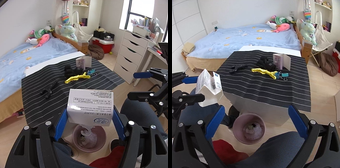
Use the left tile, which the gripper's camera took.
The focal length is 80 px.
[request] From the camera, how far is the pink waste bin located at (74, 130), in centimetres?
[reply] 42.9
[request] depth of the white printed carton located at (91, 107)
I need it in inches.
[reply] 4.0
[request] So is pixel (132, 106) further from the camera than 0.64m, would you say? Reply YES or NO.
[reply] NO
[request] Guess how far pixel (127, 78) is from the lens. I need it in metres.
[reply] 1.035
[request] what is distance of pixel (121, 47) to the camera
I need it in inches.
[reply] 35.3
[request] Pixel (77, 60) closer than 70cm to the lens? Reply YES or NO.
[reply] YES
